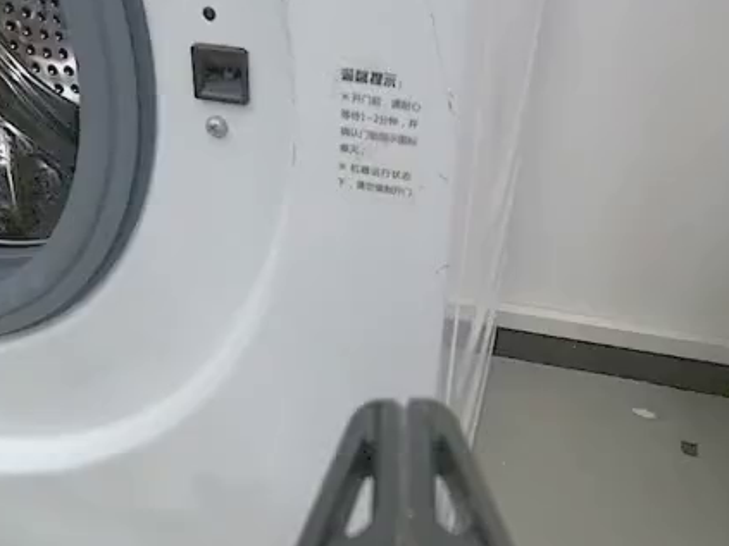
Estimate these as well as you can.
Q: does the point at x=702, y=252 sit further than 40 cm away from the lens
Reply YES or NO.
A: YES
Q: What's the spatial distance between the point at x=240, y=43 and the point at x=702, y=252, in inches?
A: approx. 25.2 in
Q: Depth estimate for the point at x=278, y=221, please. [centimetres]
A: approx. 37.0 cm
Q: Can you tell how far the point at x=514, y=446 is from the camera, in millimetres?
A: approx. 849 mm
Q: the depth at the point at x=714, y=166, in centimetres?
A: approx. 80.3 cm
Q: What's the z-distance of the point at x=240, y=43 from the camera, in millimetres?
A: approx. 336 mm
